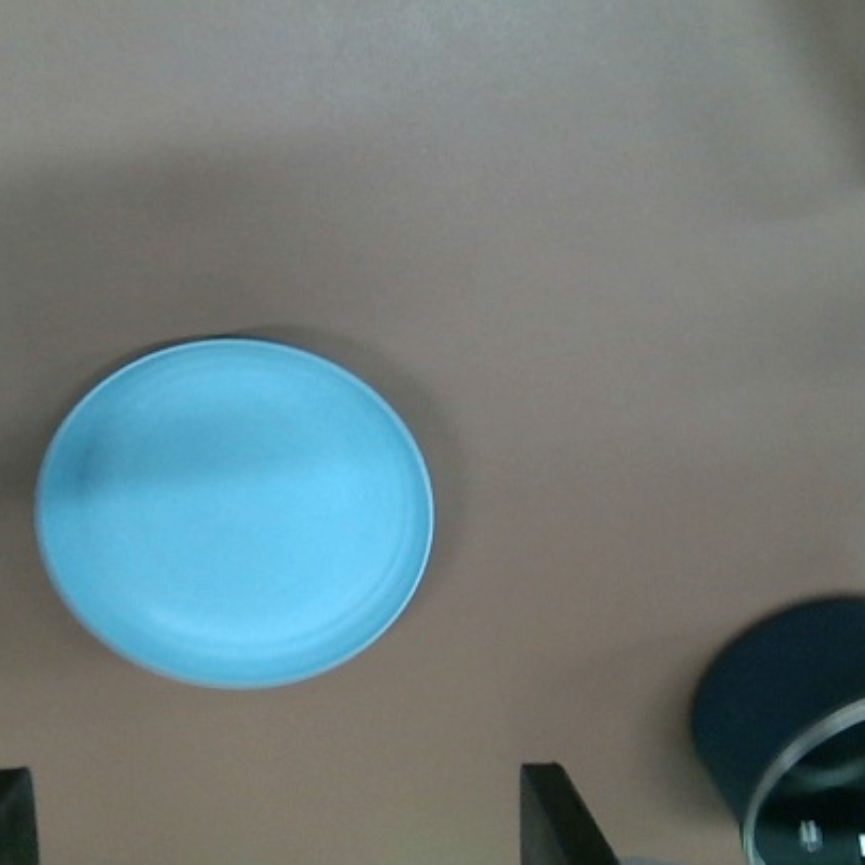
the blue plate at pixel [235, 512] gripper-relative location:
4 cm left, 1 cm up, 27 cm forward
